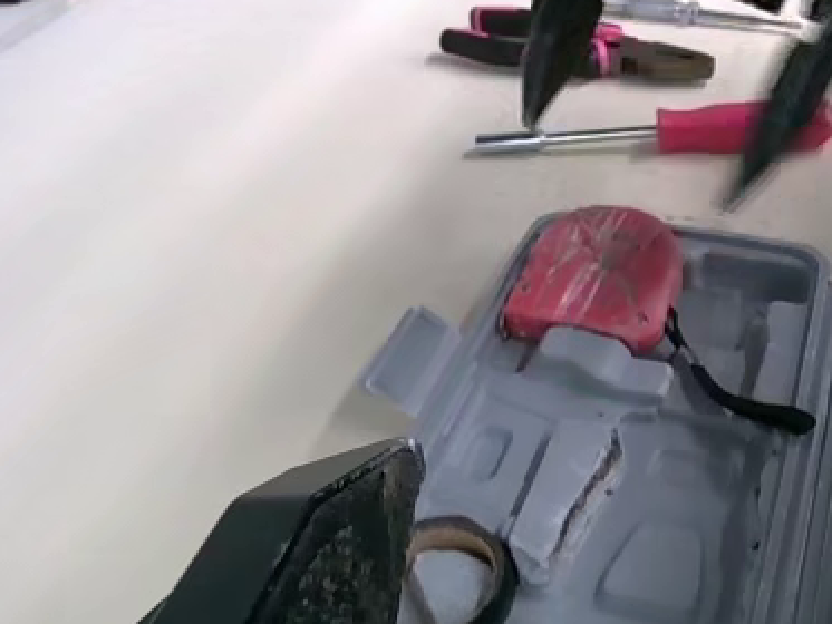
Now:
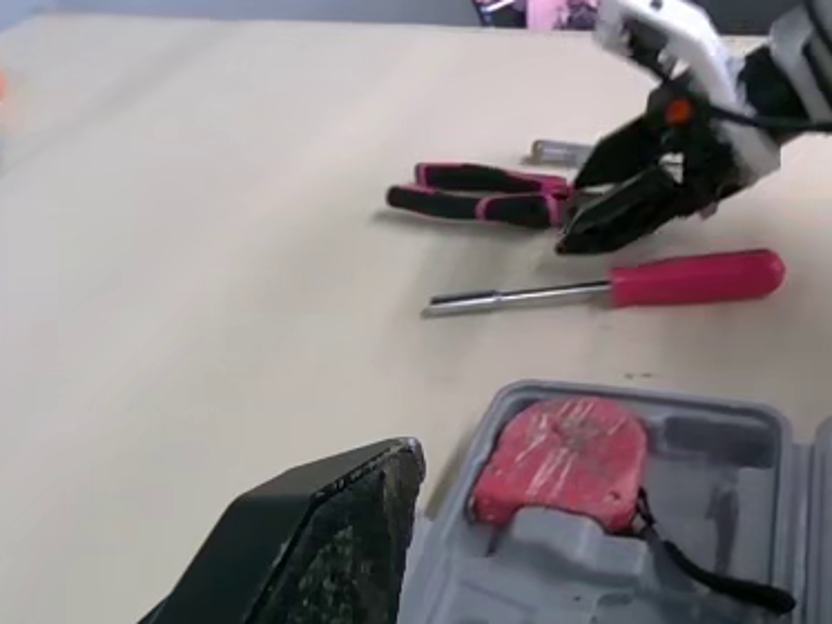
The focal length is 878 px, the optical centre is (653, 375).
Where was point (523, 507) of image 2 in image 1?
[551, 326]
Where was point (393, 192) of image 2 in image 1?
[447, 36]
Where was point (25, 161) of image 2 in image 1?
out of view
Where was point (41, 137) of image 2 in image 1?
out of view
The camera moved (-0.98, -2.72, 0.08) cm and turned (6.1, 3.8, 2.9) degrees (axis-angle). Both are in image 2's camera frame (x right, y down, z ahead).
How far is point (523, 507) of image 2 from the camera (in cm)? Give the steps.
Match in image 1: (551, 326)
Lens distortion: small
Corrected for the turn = (551, 326) rotated by (-6.1, -3.8, -2.9) degrees = (491, 426)
Parallax in y = 426 - 507 = -81 px
Pixels from centre = 426 - 375 = 51 px
Depth = (focal length · move down - pixels from centre · move ahead) / parallax = (878 · (-2.72) - 51 · 0.08) / (-81) = (-2388.16 - 4.08) / (-81) = -2392.24 / (-81) = 29.5 cm
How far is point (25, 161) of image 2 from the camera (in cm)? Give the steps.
Match in image 1: out of view, so can't triangulate
Estimated depth ≈ 55.6 cm
